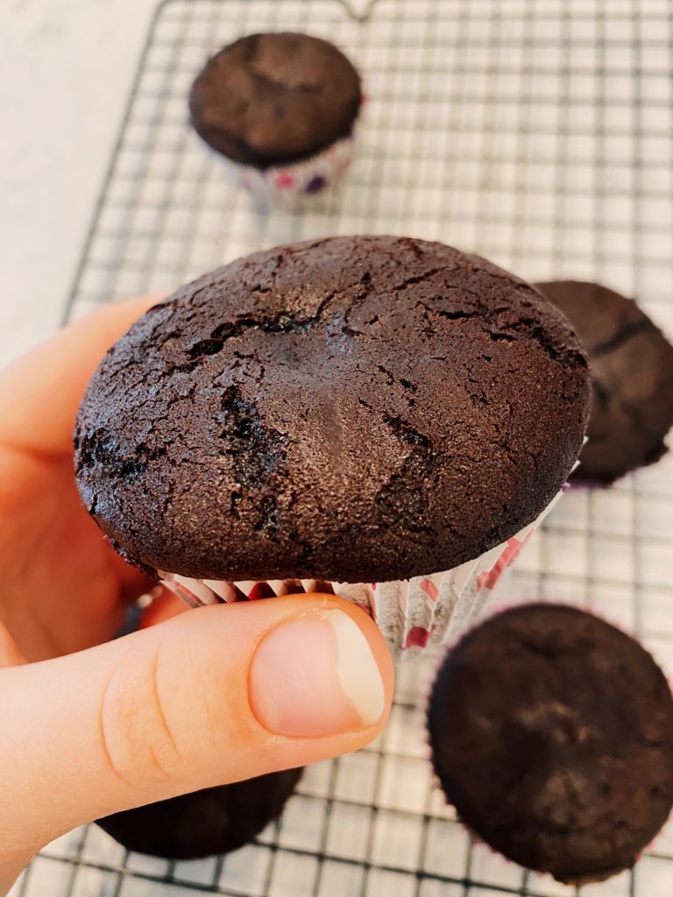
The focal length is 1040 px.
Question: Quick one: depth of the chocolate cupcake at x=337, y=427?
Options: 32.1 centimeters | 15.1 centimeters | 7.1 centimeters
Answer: 15.1 centimeters

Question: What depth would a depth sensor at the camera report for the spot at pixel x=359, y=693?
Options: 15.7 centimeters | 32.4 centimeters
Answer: 15.7 centimeters

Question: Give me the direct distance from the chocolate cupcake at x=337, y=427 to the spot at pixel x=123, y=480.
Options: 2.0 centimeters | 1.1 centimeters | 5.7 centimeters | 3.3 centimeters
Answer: 3.3 centimeters

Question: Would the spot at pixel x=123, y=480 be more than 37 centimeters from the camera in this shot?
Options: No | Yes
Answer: No

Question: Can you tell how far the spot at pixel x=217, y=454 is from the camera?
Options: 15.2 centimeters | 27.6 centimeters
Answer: 15.2 centimeters

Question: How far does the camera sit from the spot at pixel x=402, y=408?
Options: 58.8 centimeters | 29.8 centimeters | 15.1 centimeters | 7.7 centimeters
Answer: 15.1 centimeters

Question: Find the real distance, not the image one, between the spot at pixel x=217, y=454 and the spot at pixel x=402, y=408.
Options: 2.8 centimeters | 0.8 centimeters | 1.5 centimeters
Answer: 2.8 centimeters

